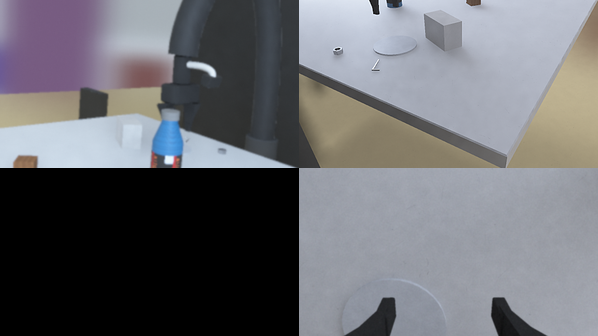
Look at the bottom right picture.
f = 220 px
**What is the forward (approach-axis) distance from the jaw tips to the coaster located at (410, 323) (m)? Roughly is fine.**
About 0.06 meters.

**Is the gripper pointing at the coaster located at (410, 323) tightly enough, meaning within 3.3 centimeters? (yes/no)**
No.

